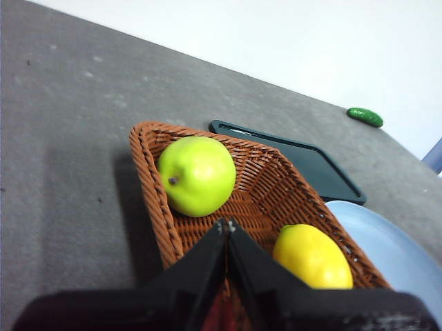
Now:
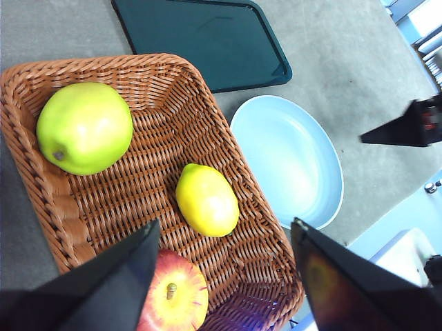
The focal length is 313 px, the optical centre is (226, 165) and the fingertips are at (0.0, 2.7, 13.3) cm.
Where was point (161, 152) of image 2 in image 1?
[253, 226]
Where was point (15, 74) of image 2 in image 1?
[149, 124]
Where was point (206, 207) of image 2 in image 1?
[315, 259]
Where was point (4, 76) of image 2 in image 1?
[142, 123]
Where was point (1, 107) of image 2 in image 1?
[136, 137]
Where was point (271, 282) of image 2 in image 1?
out of view
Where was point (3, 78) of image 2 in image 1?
[141, 124]
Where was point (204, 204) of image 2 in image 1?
[312, 255]
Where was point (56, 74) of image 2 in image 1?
[176, 133]
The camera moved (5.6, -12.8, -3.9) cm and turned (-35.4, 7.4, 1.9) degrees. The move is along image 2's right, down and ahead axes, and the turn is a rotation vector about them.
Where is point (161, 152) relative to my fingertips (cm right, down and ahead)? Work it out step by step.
Match in image 1: (253, 226)
Lens distortion: small
Without the rotation = (253, 226) rotated by (35.4, -7.4, -1.9) degrees = (210, 23)
Shift in y = 23 - 152 = -129 px
Pixels from centre = 23 - 165 = -142 px
Depth = (focal length * move down - pixels from centre * move ahead) / shift = (313 * (-12.8) - (-142) * (-3.9)) / (-129) = (-4006.4 - 553.8) / (-129) = -4560.2 / (-129) = 35.4 cm
Right of the camera = (x - centre x) * depth / focal length = (161 - 226) * 35.4 / 313 = -7.4 cm
Down from the camera = (y - centre y) * depth / focal length = (152 - 165) * 35.4 / 313 = -1.5 cm
Offset = (right, down, depth) - fingertips = (-7.4, -1.5, 35.4) - (0.0, 2.7, 13.3) = (-7.4, -4.2, 22.1) cm
If I closed now, would that point be between the fingertips? no
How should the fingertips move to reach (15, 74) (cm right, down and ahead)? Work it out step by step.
Match in image 1: (149, 124)
Lens distortion: small
Without the rotation = (149, 124) rotated by (35.4, -7.4, -1.9) degrees = (60, -131)
Shift in y = -131 - 74 = -205 px
Pixels from centre = -131 - 165 = -296 px
Depth = (focal length * move down - pixels from centre * move ahead) / shift = (313 * (-12.8) - (-296) * (-3.9)) / (-205) = (-4006.4 - 1154.4) / (-205) = -5160.8 / (-205) = 25.2 cm
Right of the camera = (x - centre x) * depth / focal length = (15 - 226) * 25.2 / 313 = -17.0 cm
Down from the camera = (y - centre y) * depth / focal length = (74 - 165) * 25.2 / 313 = -7.3 cm
Offset = (right, down, depth) - fingertips = (-17.0, -7.3, 25.2) - (0.0, 2.7, 13.3) = (-17.0, -10.0, 11.9) cm
If I closed now, would that point be between the fingertips? no
